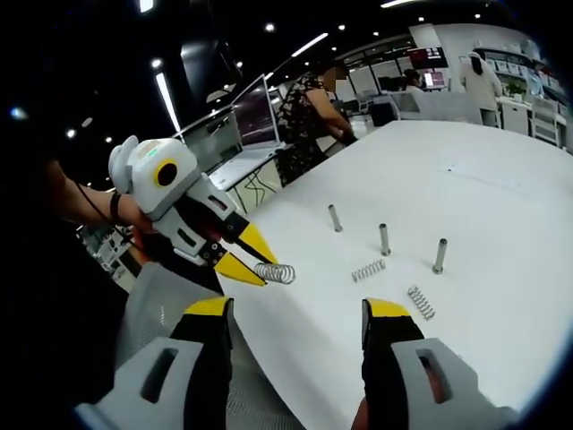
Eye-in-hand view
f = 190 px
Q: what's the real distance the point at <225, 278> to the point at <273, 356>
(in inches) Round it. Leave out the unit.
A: 9
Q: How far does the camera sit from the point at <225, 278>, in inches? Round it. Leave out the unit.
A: 15
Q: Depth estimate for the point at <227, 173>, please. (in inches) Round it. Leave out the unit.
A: 24
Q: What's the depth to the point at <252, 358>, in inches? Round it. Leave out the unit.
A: 9
